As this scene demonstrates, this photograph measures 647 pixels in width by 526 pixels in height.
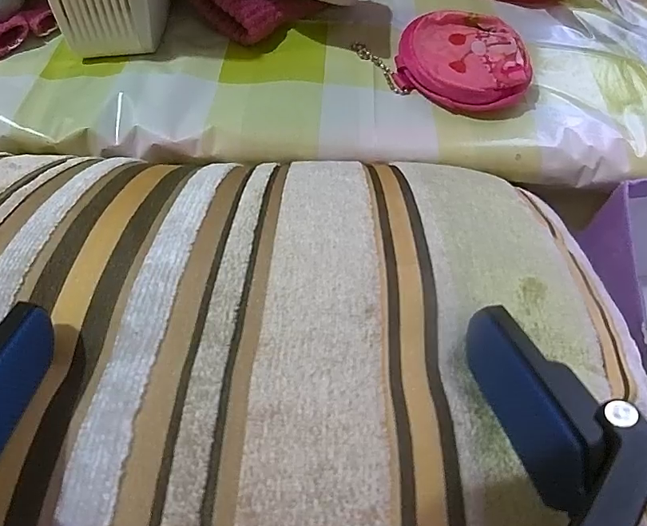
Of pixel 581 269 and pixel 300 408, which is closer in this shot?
pixel 300 408

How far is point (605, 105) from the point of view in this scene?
0.245m

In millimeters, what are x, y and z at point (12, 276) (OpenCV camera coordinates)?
(-91, 8, 127)

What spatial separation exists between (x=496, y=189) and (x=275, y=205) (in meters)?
0.088

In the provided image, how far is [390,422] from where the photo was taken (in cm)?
10.8

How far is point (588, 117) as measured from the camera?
239mm

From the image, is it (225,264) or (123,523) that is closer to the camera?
(123,523)

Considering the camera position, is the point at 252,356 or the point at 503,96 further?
the point at 503,96

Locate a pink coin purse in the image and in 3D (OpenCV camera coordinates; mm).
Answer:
[463, 56], at (75, -102, 232)

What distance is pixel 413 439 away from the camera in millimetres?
105

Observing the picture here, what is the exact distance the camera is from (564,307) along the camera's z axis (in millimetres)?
134

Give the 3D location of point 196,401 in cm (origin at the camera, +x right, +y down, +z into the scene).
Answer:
(-2.8, 3.3, 10.9)

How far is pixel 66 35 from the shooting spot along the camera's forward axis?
0.740 feet

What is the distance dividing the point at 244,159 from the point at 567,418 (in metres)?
0.187

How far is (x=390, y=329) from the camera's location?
128mm

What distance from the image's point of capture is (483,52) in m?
0.231

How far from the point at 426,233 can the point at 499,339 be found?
0.195ft

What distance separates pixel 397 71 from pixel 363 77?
0.020 metres
